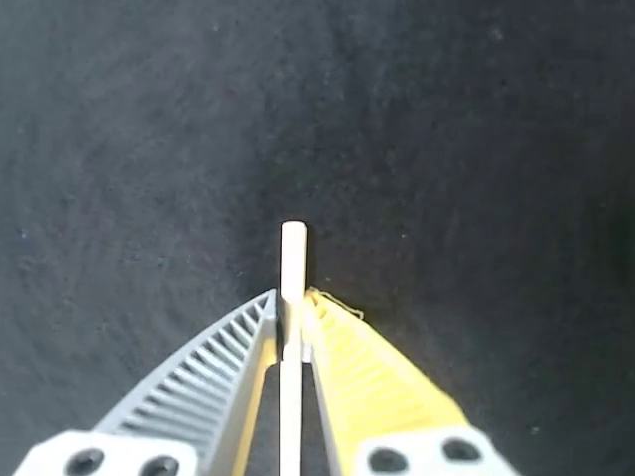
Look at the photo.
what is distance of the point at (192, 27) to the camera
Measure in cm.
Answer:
11.2 cm
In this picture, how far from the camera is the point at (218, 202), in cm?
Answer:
12.8 cm
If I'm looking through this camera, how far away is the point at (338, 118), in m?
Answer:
0.118 m
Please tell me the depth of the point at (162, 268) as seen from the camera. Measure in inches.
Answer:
5.4 in
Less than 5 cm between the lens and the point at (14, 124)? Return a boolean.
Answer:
false
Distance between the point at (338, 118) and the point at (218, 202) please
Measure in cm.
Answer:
4.1 cm
